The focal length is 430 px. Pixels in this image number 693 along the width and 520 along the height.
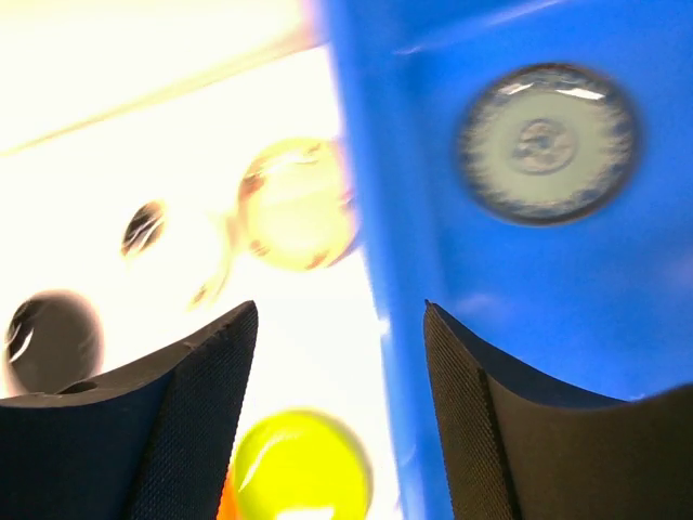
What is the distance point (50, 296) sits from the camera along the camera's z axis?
564mm

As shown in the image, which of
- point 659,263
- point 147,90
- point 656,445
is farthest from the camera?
point 147,90

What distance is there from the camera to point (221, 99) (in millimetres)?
511

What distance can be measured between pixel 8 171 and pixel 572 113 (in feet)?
2.415

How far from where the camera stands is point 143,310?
1.711 ft

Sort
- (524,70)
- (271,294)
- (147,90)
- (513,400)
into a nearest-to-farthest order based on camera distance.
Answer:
(513,400) → (524,70) → (271,294) → (147,90)

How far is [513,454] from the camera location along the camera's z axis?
6.3 cm

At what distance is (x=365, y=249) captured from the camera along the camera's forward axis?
0.951 ft

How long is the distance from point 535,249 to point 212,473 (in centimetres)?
36.0

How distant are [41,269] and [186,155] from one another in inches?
10.63

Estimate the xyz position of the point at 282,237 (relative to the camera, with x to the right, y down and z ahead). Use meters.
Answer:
(-0.082, -0.021, 0.473)

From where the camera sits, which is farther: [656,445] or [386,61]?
[386,61]

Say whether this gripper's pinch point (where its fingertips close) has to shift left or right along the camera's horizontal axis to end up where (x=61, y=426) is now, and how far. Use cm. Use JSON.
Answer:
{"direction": "left", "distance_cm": 3.0}

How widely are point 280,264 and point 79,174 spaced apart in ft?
1.075

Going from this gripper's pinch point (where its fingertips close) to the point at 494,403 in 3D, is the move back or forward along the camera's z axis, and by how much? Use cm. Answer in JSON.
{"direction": "back", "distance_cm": 7.7}

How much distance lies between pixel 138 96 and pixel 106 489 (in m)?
0.594

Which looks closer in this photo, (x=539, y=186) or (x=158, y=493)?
(x=158, y=493)

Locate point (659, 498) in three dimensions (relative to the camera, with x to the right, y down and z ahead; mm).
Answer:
(27, 22, 38)

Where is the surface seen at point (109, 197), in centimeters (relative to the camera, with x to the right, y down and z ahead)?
(-32.1, -7.7, 55.0)

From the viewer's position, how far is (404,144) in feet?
1.269

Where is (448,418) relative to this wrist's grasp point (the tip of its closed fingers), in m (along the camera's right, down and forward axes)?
(0.030, 0.022, -0.041)

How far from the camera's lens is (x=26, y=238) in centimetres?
58.8

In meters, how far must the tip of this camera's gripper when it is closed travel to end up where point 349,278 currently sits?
0.299

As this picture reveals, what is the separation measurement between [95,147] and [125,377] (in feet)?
1.943

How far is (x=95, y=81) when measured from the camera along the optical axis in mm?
511

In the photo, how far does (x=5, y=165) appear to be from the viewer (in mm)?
610

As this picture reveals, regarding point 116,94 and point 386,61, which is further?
point 116,94
